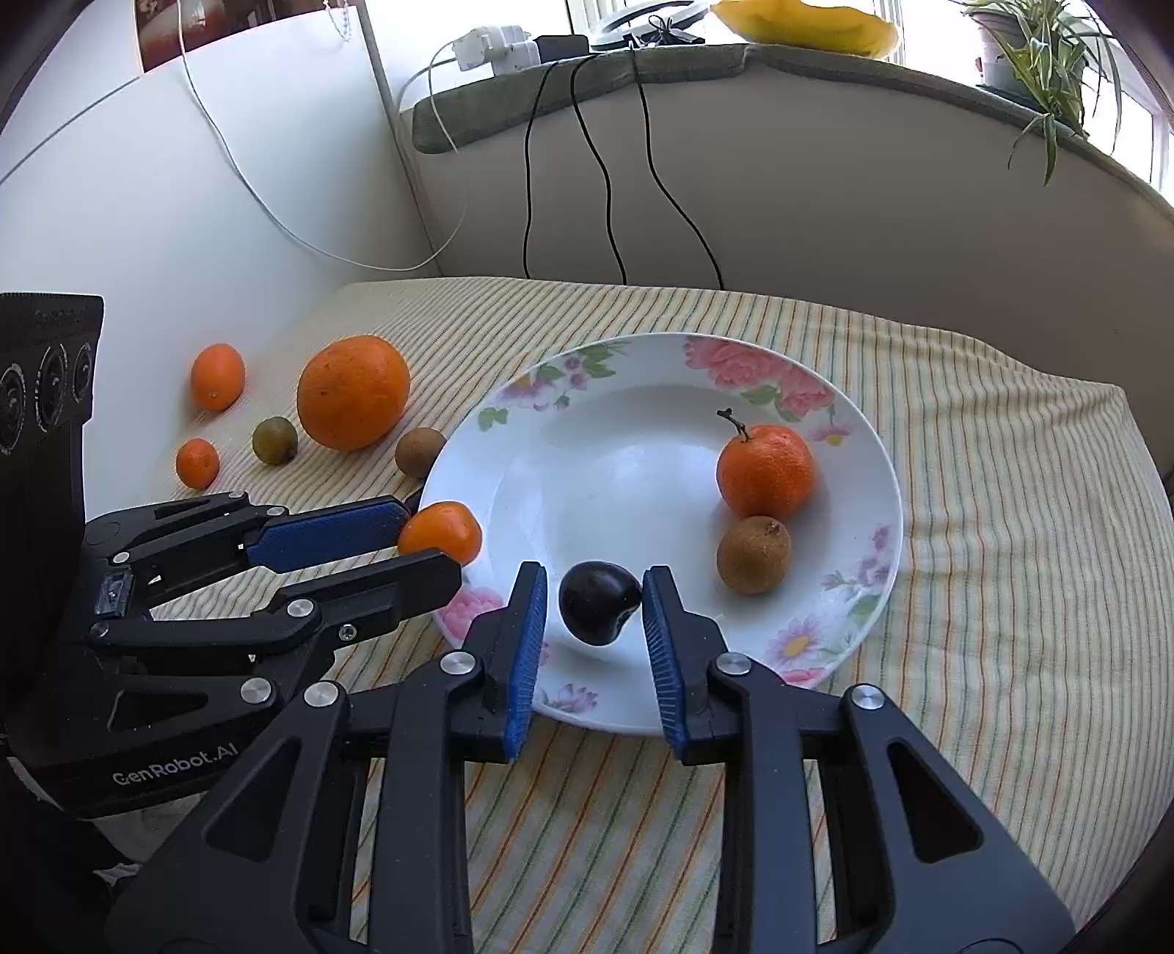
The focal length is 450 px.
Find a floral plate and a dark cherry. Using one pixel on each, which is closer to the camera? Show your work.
Floral plate: pixel (877, 469), depth ≈ 13.9 cm
Dark cherry: pixel (597, 602), depth ≈ 11.3 cm
Depths: 11.3 < 13.9
Closer: dark cherry
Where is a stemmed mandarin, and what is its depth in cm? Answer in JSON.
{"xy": [765, 469], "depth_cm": 14.6}
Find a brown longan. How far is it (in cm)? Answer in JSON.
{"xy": [754, 553], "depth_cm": 13.4}
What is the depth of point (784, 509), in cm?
14.6
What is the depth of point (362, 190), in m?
0.45
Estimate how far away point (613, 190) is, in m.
0.40
